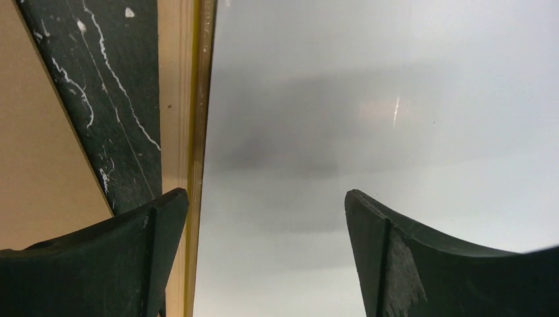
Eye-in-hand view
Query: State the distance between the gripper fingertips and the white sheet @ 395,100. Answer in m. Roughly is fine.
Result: The gap is 0.09 m.
